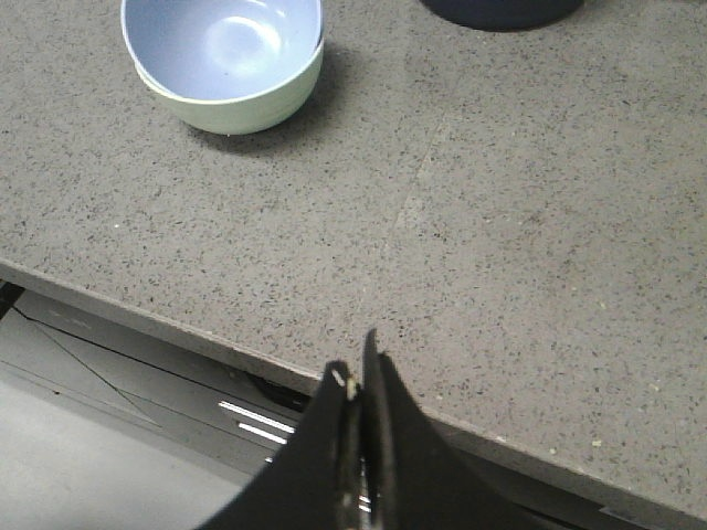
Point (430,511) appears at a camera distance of 0.063 m.
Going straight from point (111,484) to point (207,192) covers 0.916 m.
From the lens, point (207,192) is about 0.381 m away.
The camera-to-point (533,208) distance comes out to 0.355 m.
